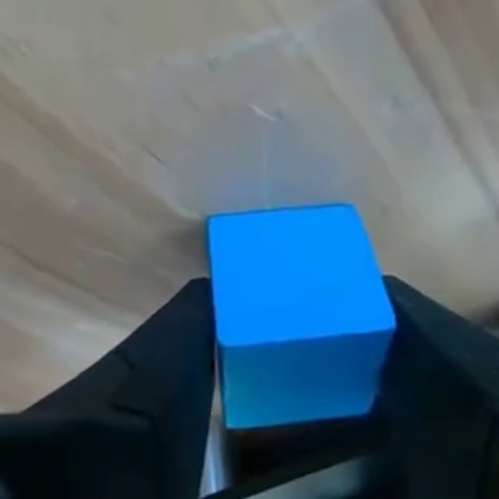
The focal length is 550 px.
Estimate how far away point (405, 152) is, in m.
0.108
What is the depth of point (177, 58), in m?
0.087
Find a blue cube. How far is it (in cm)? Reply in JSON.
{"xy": [294, 312], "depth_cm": 9.1}
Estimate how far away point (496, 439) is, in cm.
6.1
